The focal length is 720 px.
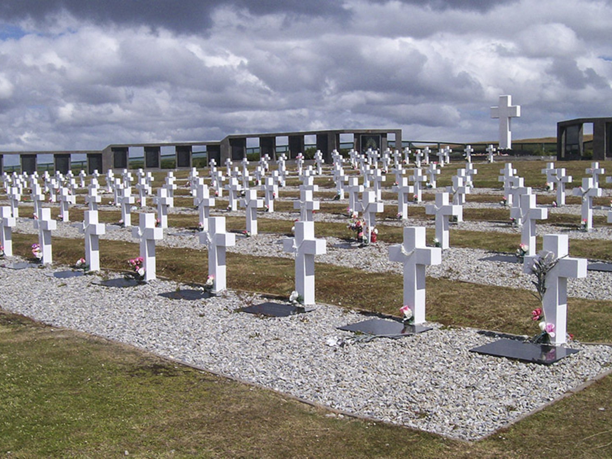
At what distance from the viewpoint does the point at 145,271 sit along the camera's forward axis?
1519 centimetres

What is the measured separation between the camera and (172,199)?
78.1ft

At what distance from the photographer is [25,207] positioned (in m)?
34.1

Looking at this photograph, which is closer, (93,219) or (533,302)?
(533,302)

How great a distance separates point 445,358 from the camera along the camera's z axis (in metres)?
9.10

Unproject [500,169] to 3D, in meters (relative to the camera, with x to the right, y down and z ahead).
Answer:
(10.77, -3.35, 40.03)

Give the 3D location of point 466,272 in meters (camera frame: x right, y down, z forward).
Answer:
(3.31, 0.88, 14.87)

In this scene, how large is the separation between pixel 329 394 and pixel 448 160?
132 ft

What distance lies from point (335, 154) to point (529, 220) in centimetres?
3044

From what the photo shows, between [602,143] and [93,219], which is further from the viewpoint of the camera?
[602,143]

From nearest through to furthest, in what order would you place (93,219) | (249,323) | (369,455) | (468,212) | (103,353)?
1. (369,455)
2. (103,353)
3. (249,323)
4. (93,219)
5. (468,212)

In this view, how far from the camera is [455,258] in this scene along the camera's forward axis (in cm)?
1654

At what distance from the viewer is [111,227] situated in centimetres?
2486

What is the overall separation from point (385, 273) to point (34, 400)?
885cm

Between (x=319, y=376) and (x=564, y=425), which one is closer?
(x=564, y=425)

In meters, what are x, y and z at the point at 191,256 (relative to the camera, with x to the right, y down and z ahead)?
(-2.87, 0.67, 18.02)

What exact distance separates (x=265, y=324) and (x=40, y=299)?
17.0 feet

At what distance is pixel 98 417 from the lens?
6870 mm

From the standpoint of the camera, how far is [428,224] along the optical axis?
22771mm

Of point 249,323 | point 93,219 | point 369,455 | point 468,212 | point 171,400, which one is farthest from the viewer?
point 468,212

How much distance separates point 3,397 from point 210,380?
2200mm

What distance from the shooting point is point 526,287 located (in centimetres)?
1342

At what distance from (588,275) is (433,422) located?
337 inches
